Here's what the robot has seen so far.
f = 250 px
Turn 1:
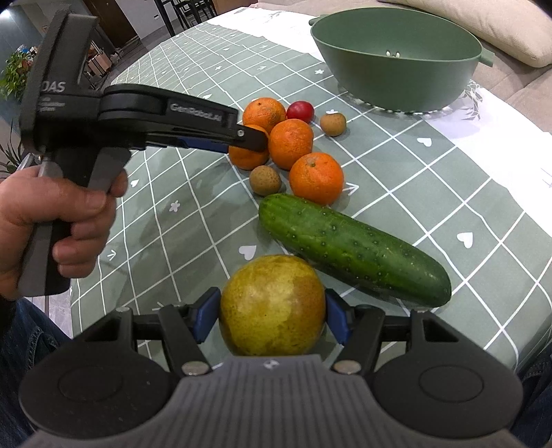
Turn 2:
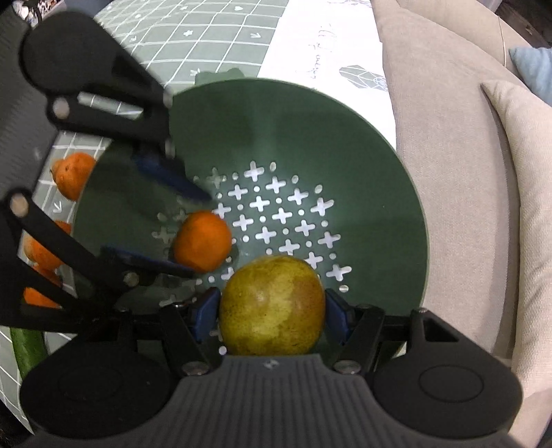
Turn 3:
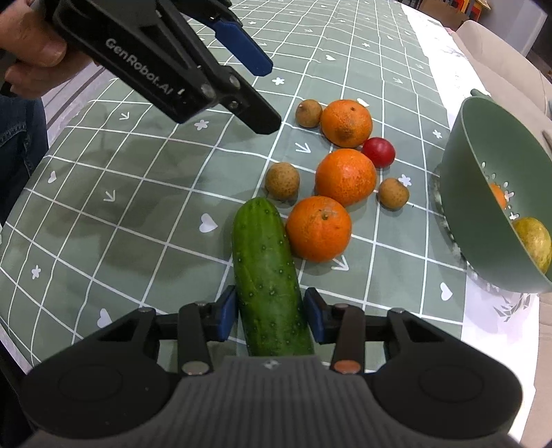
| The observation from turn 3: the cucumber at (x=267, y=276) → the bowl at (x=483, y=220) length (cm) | 15.0 |
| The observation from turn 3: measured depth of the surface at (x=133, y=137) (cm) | 22.1 |
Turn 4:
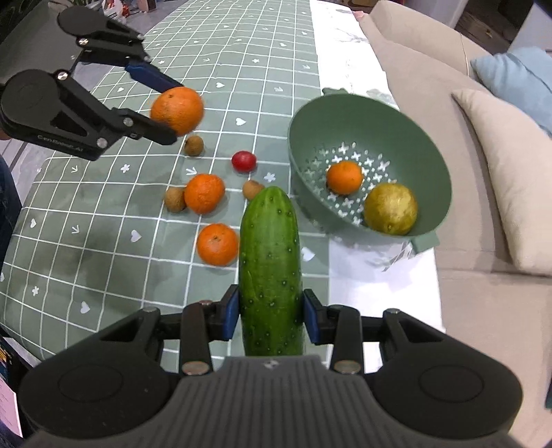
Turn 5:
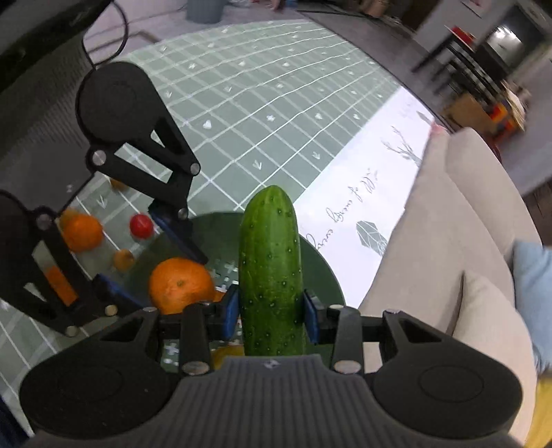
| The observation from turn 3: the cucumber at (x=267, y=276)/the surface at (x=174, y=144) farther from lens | surface at (x=174, y=144) |
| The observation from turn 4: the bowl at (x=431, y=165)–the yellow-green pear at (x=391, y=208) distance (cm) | 9.8 |
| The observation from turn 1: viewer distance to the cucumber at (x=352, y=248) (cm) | 15.0 |
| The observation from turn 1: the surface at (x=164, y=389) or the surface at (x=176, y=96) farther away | surface at (x=176, y=96) |
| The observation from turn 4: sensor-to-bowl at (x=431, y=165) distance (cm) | 27.0 |
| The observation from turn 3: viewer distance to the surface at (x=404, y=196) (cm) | 18.4 |
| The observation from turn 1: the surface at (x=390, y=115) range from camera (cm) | 23.5 |
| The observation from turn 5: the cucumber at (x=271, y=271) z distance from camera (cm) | 12.6 |
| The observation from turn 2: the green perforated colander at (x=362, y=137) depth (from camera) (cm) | 14.3 |
